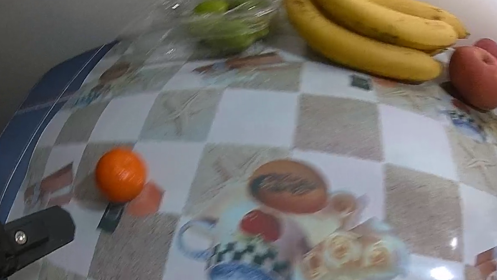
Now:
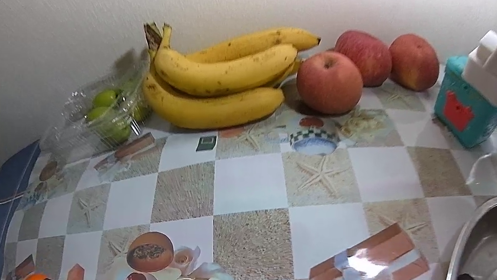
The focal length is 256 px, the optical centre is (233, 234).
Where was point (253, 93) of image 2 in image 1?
[416, 53]
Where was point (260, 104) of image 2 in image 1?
[422, 67]
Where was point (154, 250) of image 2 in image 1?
[298, 185]
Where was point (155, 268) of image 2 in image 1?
[297, 209]
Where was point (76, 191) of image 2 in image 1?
[164, 91]
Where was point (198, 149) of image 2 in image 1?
[352, 85]
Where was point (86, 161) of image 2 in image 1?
[177, 65]
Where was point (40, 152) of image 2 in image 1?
[105, 54]
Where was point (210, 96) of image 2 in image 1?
[373, 37]
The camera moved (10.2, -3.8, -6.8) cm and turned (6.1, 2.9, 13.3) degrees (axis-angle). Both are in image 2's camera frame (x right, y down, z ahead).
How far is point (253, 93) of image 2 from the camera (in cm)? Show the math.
Same point in image 1: (416, 53)
Lens distortion: too large to triangulate
Depth ≈ 24.0 cm
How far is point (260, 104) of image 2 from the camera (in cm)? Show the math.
Same point in image 1: (422, 67)
Lens distortion: too large to triangulate
Depth ≈ 24.3 cm
